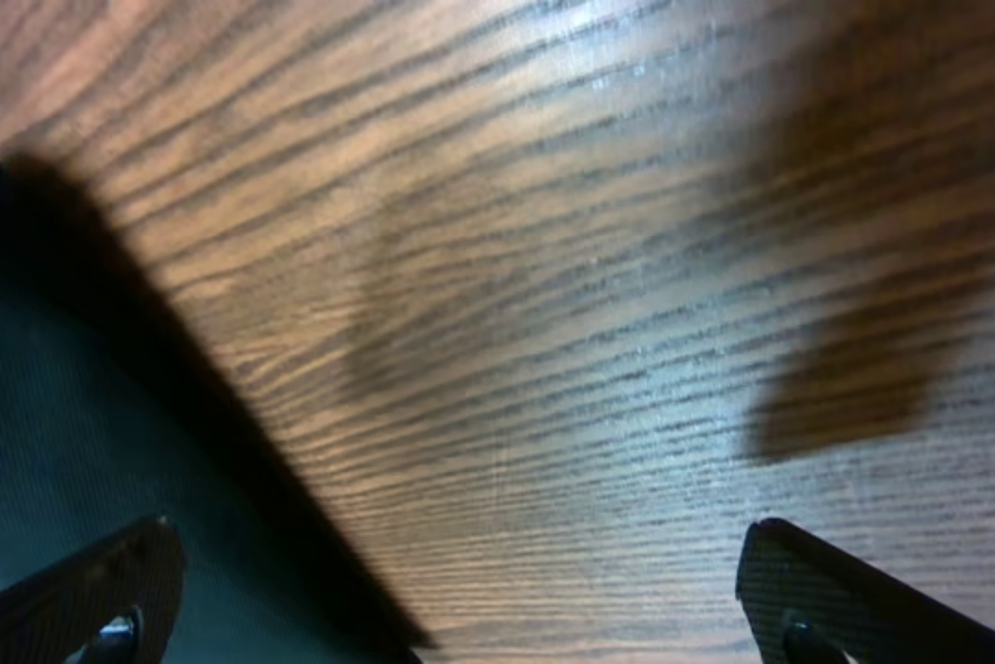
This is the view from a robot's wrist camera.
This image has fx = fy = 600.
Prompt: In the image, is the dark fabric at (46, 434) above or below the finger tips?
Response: Above.

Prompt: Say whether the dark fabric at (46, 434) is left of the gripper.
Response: Yep.

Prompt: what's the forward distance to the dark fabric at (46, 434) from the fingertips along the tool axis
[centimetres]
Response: 4.3

